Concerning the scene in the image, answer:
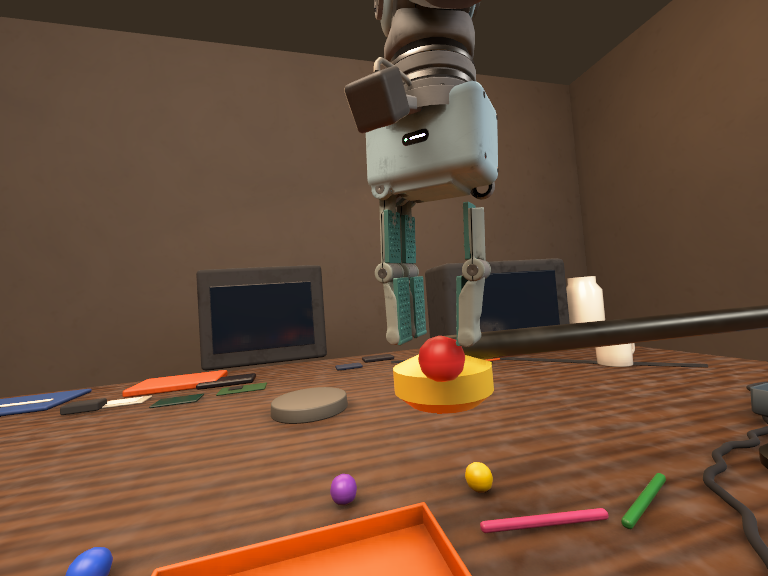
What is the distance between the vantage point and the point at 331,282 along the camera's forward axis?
7.844ft

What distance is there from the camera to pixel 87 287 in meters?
2.008

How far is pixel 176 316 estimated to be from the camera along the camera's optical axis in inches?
83.57

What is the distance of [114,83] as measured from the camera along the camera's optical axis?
6.908 feet

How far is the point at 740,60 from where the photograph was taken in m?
1.898

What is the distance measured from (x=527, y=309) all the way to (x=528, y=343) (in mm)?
1100

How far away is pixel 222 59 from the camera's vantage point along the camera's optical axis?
7.489 ft

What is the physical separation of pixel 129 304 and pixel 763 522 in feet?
8.711

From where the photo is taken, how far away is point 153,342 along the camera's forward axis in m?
2.081

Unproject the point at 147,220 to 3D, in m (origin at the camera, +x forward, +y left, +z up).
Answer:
(2.111, 1.546, 0.441)

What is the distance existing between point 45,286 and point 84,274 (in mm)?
208

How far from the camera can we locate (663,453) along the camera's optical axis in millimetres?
473

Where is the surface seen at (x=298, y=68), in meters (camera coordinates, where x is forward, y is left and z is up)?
(2.416, 0.640, 1.642)

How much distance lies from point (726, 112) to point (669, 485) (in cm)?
269.0

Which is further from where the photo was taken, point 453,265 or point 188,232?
point 188,232

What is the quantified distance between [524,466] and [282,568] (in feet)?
1.113

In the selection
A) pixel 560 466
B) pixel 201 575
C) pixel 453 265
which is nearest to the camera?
pixel 201 575

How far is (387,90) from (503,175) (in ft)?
9.819

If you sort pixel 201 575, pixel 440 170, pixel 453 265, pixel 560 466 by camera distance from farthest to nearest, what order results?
pixel 453 265 → pixel 560 466 → pixel 201 575 → pixel 440 170

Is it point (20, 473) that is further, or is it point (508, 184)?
point (508, 184)

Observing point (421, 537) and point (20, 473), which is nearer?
point (421, 537)

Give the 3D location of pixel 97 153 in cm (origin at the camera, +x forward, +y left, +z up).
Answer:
(206.0, 182.8, 85.8)

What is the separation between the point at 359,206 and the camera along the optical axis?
97.50 inches
